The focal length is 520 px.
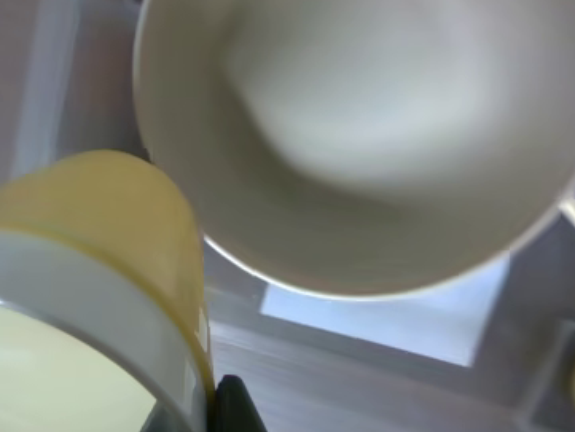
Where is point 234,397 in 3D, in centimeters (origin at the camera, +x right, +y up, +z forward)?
(-0.8, -2.8, 8.0)

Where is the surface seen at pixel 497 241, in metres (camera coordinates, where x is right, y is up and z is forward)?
(0.077, -0.010, 0.209)

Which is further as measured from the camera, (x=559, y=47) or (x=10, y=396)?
(x=559, y=47)

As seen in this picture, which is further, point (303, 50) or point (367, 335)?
point (367, 335)

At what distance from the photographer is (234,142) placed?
262 millimetres

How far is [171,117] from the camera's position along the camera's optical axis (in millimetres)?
225

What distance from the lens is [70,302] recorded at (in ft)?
0.237

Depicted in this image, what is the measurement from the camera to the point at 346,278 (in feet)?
0.724

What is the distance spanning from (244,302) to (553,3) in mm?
207

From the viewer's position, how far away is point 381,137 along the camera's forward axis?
0.272 m

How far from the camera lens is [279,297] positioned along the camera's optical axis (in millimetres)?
313

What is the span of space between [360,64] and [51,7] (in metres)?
0.176

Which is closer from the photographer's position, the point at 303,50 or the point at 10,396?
the point at 10,396

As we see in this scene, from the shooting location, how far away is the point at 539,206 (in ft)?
0.666

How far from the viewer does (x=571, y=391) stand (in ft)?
1.083

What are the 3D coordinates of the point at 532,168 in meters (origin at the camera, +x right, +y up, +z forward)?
(0.090, 0.018, 0.212)

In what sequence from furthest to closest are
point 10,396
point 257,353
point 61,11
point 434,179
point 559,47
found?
point 257,353
point 61,11
point 434,179
point 559,47
point 10,396

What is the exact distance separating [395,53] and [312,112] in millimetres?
47

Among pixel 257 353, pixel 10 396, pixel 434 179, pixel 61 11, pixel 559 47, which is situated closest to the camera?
pixel 10 396

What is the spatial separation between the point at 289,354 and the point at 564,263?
0.530ft

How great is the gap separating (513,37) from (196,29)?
0.424ft

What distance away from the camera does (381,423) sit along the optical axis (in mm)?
333

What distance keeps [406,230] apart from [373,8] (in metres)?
0.107
